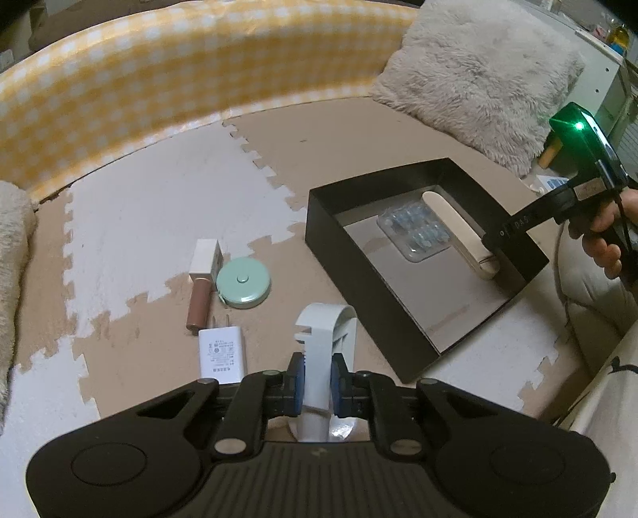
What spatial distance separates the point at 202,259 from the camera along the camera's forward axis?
254mm

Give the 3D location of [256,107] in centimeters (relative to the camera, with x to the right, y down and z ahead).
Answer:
(-11.2, -33.1, 45.7)

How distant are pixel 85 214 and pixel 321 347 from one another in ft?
1.284

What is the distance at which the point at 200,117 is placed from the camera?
16.46 inches

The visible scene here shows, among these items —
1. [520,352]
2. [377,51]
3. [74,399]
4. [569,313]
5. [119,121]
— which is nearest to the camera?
[74,399]

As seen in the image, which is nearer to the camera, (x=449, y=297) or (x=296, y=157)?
(x=449, y=297)

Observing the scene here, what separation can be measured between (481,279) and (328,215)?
0.199 m

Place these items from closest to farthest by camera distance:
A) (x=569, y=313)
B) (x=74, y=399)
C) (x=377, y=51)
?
(x=74, y=399), (x=569, y=313), (x=377, y=51)

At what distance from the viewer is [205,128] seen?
0.426m

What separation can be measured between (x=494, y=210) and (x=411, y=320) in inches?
8.05

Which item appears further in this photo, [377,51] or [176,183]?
[377,51]

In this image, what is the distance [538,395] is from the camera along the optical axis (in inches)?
9.51

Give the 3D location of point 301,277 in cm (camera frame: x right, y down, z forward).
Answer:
(-1.6, -1.2, 29.0)

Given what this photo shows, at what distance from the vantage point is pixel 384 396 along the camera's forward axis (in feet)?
0.280

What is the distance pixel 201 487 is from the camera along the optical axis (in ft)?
0.152

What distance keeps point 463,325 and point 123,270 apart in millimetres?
365

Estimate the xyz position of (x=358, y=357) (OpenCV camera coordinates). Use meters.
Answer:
(0.035, 0.059, 0.253)

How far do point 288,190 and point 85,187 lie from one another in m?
0.330

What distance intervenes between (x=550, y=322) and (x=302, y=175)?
0.377 metres

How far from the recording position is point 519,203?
41.0cm

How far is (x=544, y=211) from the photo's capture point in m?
0.191

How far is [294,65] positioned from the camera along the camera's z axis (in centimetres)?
41.1
